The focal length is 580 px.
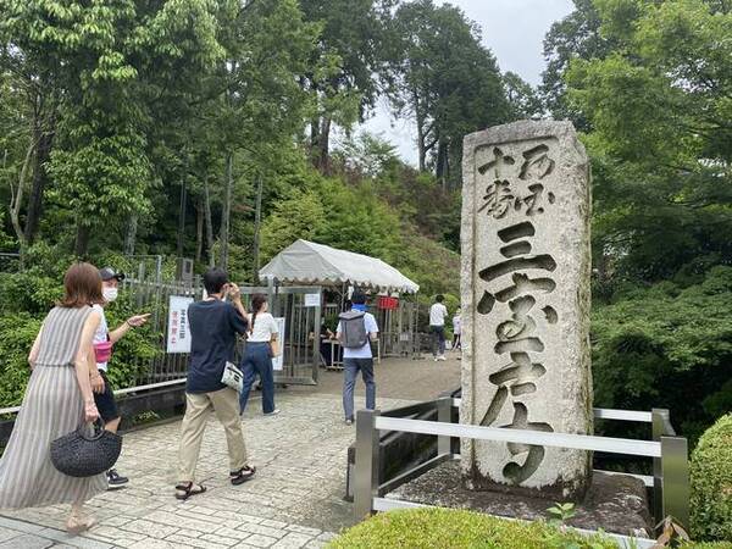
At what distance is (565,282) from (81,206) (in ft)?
25.7

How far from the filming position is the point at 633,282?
325 inches

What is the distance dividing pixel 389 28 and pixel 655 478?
1210 inches

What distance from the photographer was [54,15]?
8.25 metres

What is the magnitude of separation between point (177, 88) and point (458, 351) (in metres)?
13.5

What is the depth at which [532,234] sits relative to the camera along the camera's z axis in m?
4.16

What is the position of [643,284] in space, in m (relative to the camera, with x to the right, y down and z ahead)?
(3.88, 0.14, 8.16)

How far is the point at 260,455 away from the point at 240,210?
16363mm

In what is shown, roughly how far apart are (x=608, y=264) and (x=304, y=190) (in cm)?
1534

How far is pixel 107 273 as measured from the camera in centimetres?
507

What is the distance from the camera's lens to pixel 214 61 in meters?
9.60

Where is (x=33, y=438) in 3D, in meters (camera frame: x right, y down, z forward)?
(-2.04, 1.01, 3.59)

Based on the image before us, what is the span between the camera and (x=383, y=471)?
14.8 ft

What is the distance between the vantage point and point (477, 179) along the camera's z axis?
4445 millimetres

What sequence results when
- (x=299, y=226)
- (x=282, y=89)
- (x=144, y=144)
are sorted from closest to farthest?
1. (x=144, y=144)
2. (x=282, y=89)
3. (x=299, y=226)

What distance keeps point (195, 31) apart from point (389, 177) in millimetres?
24340

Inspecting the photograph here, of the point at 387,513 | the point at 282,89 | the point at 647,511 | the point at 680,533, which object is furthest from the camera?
the point at 282,89

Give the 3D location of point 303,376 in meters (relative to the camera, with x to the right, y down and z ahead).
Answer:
(-1.20, 1.94, 11.15)

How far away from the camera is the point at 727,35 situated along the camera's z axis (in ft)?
21.8

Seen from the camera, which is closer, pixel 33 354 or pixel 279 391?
pixel 33 354

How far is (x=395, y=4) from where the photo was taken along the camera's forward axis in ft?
108

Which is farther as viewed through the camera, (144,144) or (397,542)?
(144,144)

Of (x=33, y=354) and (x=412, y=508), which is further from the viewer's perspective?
(x=33, y=354)
